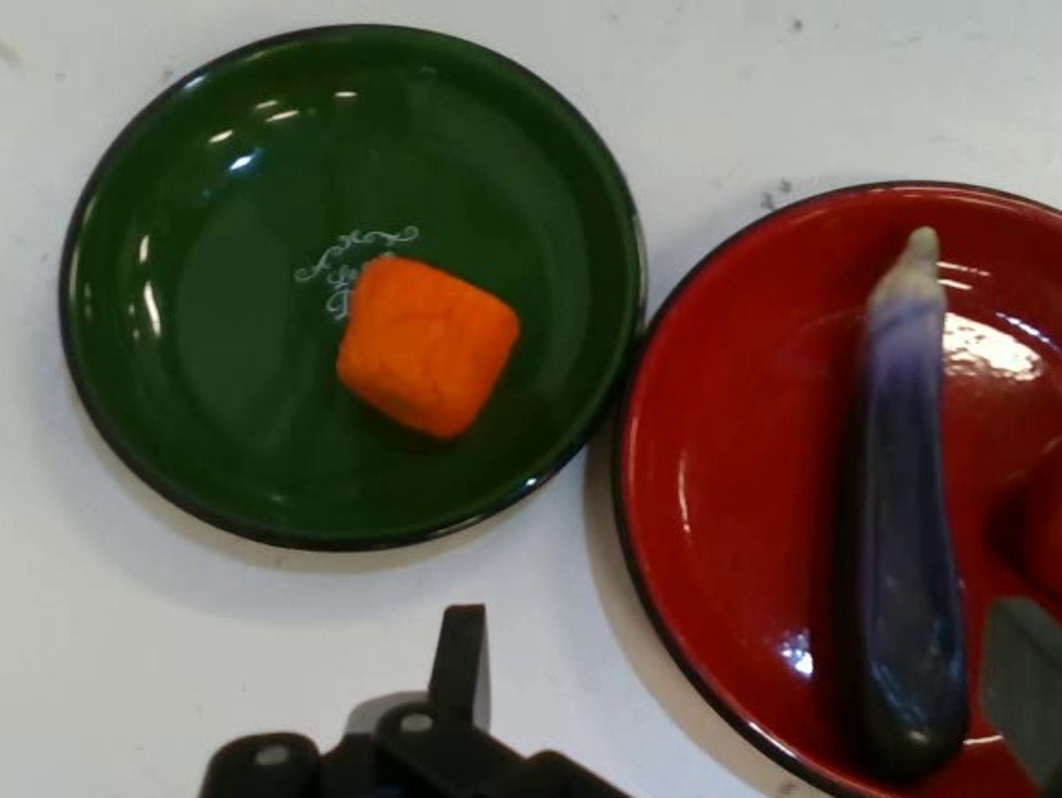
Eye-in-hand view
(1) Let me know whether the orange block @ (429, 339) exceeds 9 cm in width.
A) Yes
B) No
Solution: B
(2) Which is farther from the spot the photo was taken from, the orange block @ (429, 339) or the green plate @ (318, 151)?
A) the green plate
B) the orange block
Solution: A
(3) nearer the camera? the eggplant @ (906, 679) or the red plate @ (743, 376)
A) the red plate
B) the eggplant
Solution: B
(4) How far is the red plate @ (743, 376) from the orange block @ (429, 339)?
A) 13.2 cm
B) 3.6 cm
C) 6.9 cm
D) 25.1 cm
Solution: A
